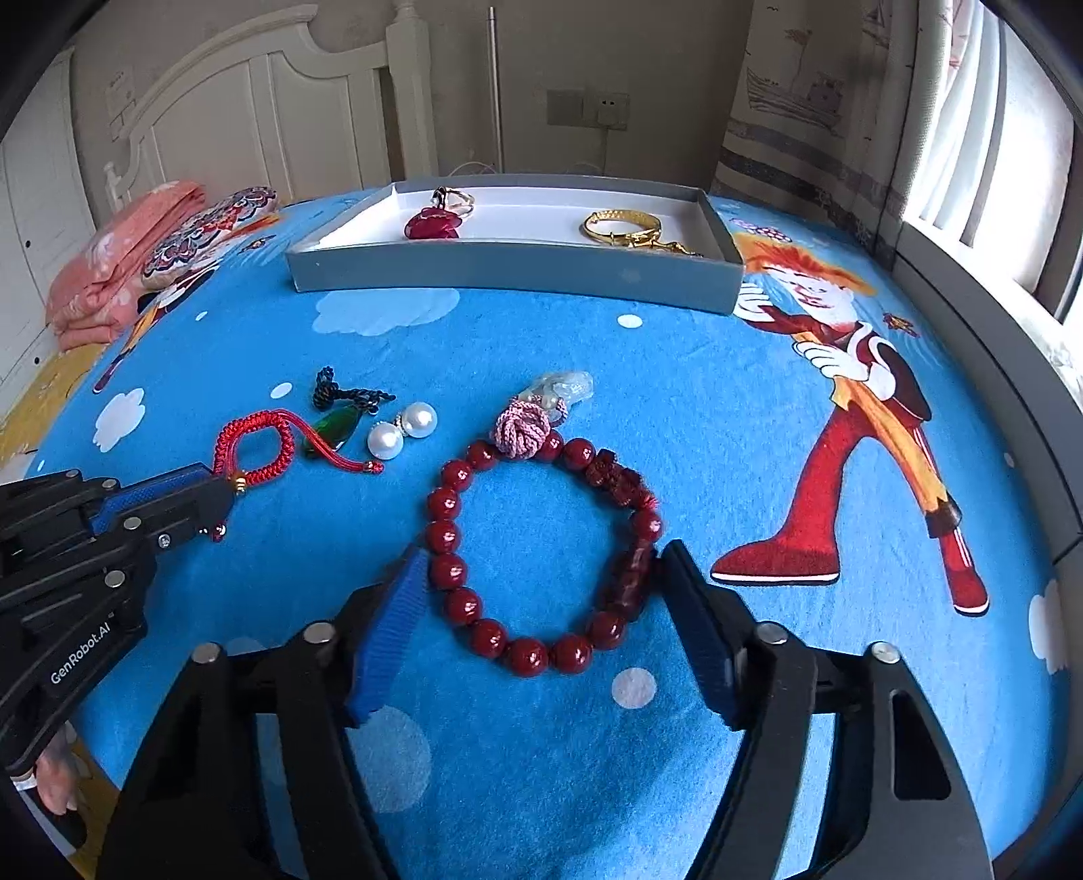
### Set the gripper width for the pink knot located at column 520, row 429: how wide is it?
1.7 centimeters.

### How much is the distance from the pink knot located at column 520, row 429 to the tray located at column 501, row 252?
12.5 centimeters.

